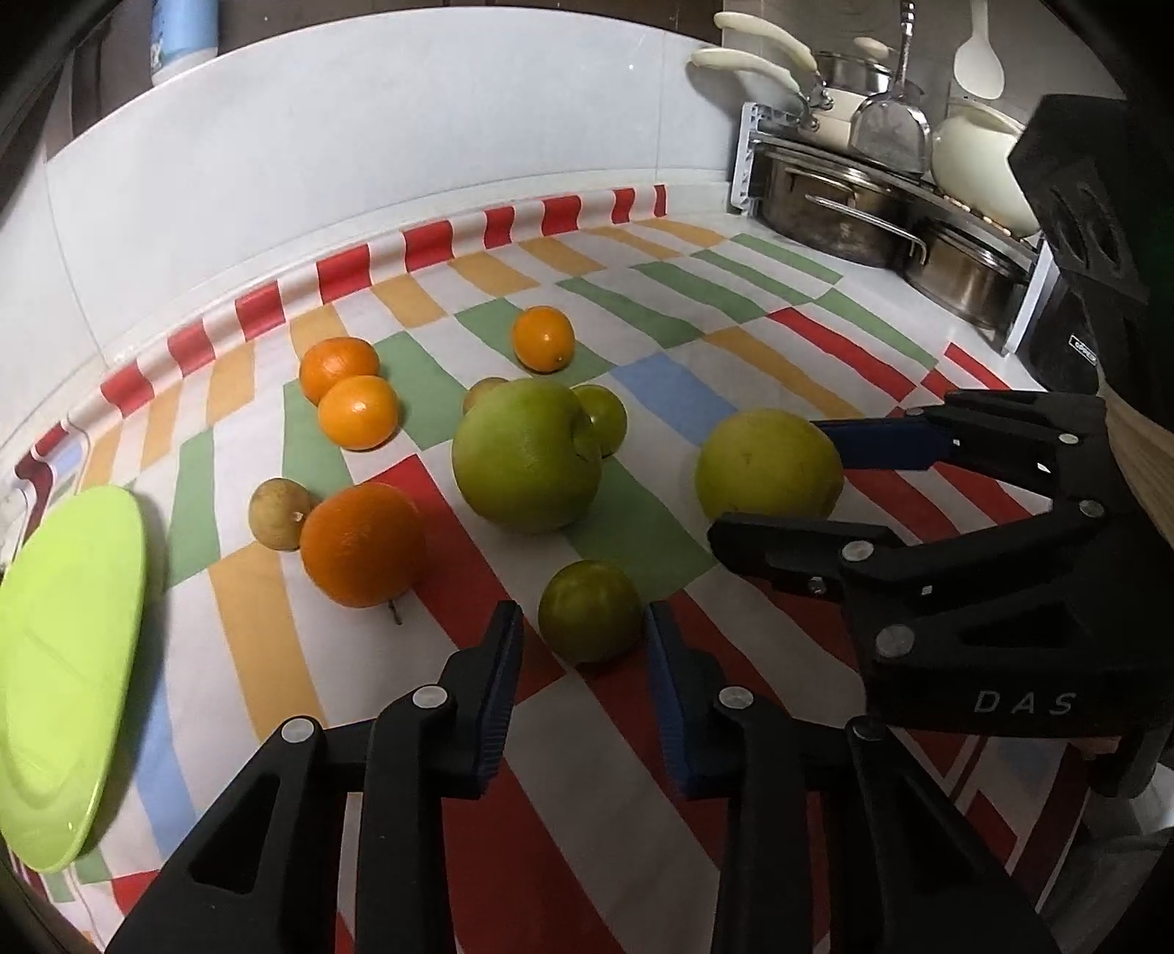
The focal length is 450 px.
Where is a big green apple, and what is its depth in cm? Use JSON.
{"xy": [525, 464], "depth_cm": 12.7}
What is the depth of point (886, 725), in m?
0.062
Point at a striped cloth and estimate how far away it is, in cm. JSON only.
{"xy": [661, 412], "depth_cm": 20.0}
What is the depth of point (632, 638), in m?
0.119
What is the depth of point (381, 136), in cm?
24.4
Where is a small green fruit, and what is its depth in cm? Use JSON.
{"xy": [589, 611], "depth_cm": 11.3}
